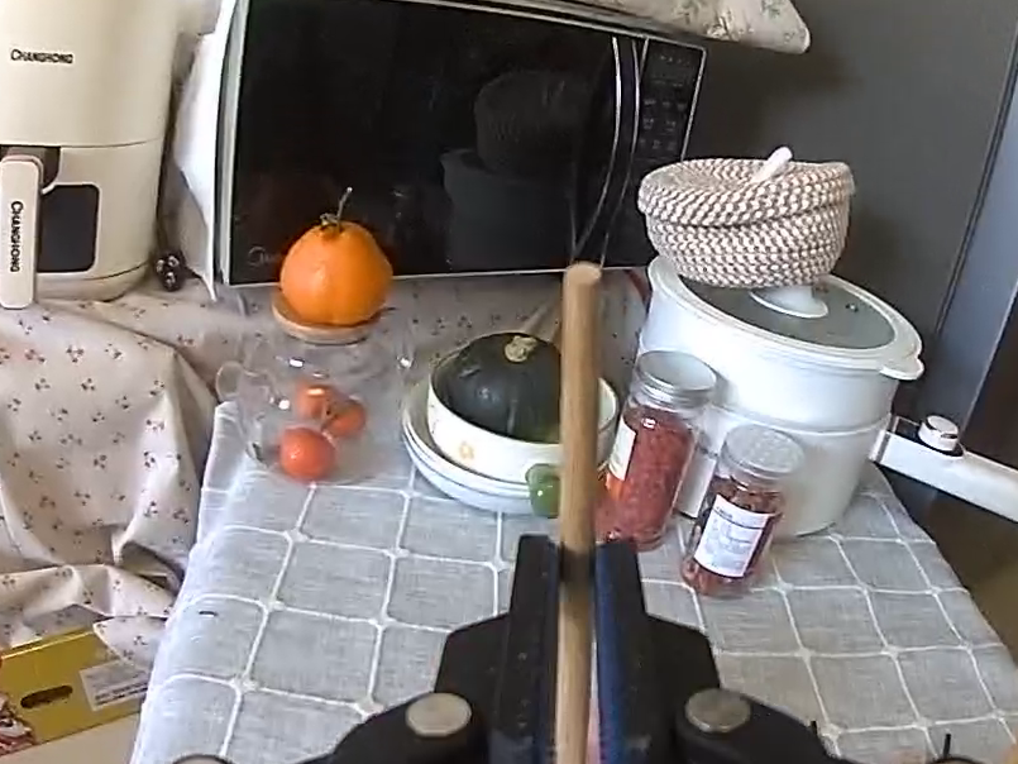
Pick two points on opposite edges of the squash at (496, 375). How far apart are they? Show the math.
Physical size ~ 7.8 cm
Opposite edges: (496, 335), (496, 433)
Size in the image = 433 - 335 = 98 px
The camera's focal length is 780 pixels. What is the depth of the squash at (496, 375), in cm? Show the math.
Depth = focal length * physical size / size in the image = 780 * 7.8 / 98 = 62.1 cm
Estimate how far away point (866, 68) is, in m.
0.76
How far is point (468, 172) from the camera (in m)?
0.66
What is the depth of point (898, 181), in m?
0.75
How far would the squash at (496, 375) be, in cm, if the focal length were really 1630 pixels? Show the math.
Depth = focal length * physical size / size in the image = 1630 * 7.8 / 98 = 129.7 cm
